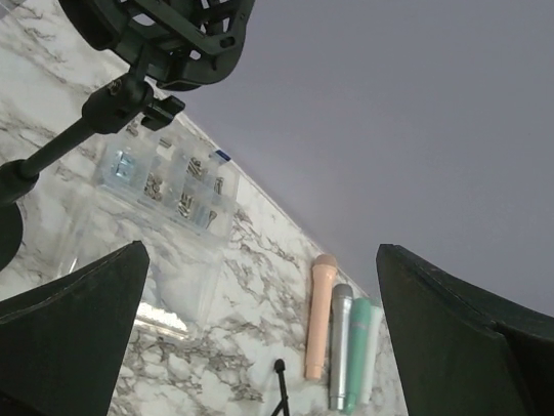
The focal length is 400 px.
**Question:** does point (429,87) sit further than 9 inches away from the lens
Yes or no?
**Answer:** Yes.

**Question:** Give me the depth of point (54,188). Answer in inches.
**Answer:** 17.2 inches.

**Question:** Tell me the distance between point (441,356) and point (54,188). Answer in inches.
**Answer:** 17.7 inches.

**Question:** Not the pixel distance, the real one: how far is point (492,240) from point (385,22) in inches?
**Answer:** 18.8 inches.

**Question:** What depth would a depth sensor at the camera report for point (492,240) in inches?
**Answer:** 29.3 inches.

